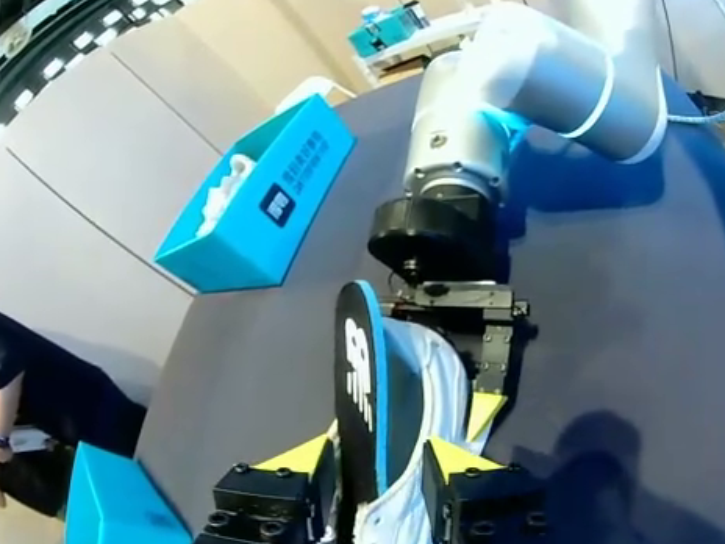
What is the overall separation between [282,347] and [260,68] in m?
2.40

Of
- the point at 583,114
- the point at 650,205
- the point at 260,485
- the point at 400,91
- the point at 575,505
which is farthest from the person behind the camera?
the point at 400,91

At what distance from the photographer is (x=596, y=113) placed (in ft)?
0.60

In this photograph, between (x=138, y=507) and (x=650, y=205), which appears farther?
(x=138, y=507)

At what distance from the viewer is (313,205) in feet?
1.84

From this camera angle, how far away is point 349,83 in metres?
2.48

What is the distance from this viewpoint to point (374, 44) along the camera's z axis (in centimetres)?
143.0

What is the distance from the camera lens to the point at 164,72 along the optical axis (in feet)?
4.74

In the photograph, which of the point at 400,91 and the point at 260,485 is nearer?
the point at 260,485

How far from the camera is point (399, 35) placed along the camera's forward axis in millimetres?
1351

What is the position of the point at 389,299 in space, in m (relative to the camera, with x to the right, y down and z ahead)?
(0.023, 0.023, 0.274)

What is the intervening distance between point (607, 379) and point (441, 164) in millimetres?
213

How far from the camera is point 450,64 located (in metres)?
0.29

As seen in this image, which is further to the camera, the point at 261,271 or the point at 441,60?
the point at 261,271

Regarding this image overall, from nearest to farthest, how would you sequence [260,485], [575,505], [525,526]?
[525,526] < [260,485] < [575,505]

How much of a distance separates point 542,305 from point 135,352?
1.60m

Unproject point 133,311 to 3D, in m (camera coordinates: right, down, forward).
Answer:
(-1.074, 0.149, 1.270)

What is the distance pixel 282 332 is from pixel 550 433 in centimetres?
34.7

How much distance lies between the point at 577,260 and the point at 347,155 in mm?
498

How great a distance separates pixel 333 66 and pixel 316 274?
2.57m

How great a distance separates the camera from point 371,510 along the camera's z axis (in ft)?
0.41

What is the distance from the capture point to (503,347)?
0.678ft

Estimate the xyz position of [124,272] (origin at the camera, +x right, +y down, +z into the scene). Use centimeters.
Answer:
(-111.3, -3.4, 125.4)
